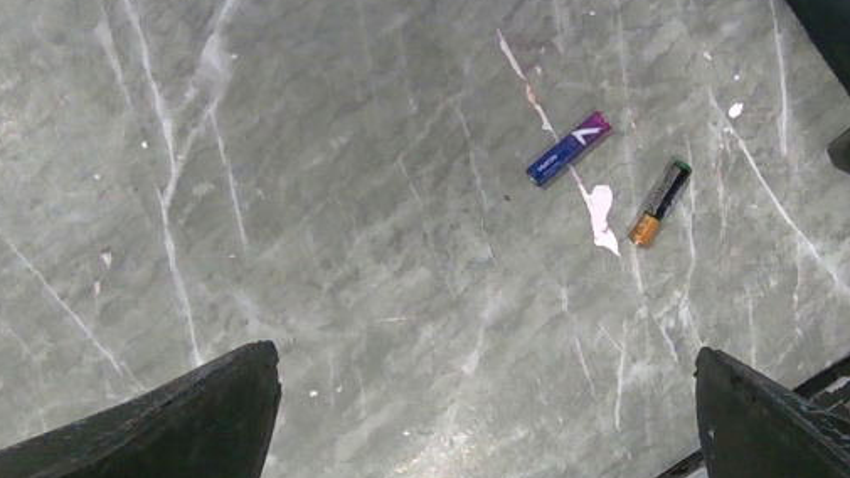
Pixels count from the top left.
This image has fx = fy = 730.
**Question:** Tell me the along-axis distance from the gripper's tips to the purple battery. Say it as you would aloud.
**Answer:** Seventeen centimetres.

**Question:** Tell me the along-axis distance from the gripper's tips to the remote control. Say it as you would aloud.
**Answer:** Twenty-three centimetres.

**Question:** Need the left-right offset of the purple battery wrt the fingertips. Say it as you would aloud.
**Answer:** Right: four centimetres.

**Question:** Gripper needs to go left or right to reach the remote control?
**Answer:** Right.

